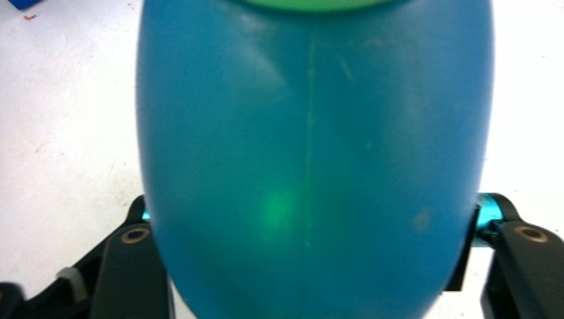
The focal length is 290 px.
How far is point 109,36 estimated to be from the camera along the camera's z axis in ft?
0.844

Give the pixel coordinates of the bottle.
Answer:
(313, 153)

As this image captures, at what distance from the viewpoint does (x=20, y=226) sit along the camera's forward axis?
19.8cm

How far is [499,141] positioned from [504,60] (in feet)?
0.248

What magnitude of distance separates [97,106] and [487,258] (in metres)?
0.299

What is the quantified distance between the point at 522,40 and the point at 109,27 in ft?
1.173

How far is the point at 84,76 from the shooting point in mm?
242

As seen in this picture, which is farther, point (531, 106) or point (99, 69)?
point (99, 69)

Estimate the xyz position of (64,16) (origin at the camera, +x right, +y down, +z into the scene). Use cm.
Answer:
(-20.3, -13.4, 26.9)

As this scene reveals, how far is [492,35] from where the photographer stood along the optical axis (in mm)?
241

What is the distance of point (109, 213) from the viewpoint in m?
0.198

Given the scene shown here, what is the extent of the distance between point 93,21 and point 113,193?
0.172 meters

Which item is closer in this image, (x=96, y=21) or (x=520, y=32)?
(x=520, y=32)

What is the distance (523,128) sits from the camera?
0.209m

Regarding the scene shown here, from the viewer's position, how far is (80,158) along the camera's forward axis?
215 millimetres

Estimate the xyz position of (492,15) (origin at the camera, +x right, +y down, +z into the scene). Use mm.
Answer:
(184, -125, 250)

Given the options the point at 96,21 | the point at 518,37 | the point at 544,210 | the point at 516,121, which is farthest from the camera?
the point at 96,21

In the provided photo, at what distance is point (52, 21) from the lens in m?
0.266
